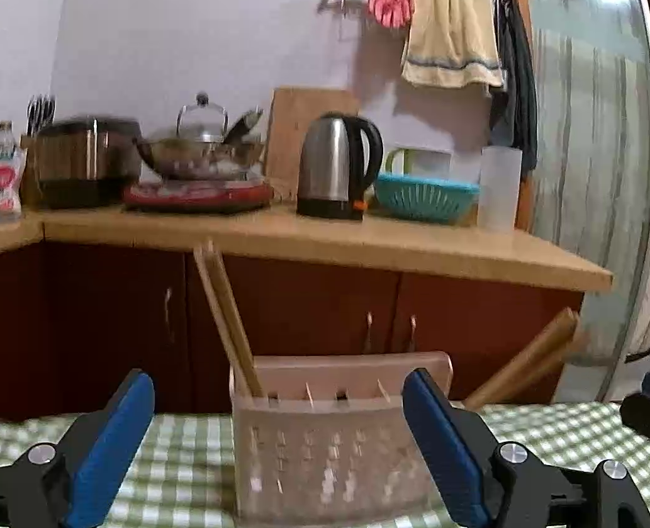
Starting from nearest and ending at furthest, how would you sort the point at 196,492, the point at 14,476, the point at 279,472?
the point at 14,476 → the point at 279,472 → the point at 196,492

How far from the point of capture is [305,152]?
820mm

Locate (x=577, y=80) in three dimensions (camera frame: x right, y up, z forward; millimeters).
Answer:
(1072, 751, 1223)

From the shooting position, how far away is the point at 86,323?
0.708m

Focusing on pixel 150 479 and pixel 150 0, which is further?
pixel 150 0

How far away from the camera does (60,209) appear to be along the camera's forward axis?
77.4 cm

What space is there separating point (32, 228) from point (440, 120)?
111.2 centimetres

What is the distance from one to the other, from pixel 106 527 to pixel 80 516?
288 mm

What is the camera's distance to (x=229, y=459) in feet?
1.192

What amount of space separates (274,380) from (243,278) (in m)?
0.368

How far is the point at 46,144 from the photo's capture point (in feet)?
2.358

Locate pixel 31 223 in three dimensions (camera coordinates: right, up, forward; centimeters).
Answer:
(-59.6, 9.0, 62.4)

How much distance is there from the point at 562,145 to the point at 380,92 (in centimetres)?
81.7

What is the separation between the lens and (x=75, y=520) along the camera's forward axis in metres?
0.054

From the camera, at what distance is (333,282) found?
2.079 ft

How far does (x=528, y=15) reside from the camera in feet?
3.087

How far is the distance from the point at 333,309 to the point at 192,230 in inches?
10.76

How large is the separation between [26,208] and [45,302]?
31.5 centimetres

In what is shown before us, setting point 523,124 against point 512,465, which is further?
point 523,124

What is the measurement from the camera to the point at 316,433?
25.2 centimetres

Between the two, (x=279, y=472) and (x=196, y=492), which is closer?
(x=279, y=472)

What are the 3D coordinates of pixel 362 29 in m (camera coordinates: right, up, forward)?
(0.134, 0.724, 1.041)

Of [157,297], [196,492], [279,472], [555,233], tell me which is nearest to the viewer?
[279,472]
